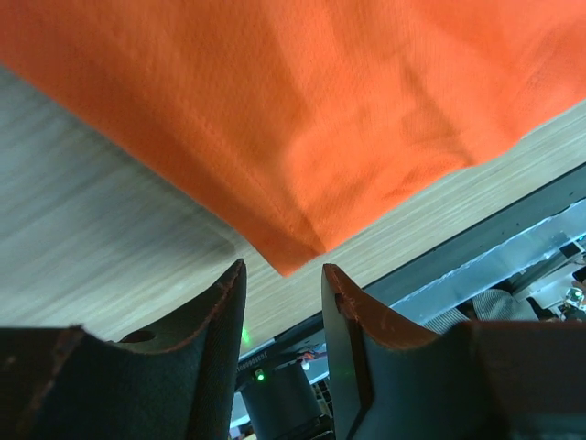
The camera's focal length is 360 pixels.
> Relative to the camera, is pixel (x=213, y=228) farther off than pixel (x=493, y=232)?
no
> What is the direct line distance between pixel (x=571, y=266) and pixel (x=493, y=232)? Answer in millimetres.
710 mm
> What depth would a depth sensor at the camera report for pixel (x=59, y=228)? Answer in millimetres.
96 mm
> Would you say pixel (x=481, y=289) lies more than 1000 mm from where the camera is?
no
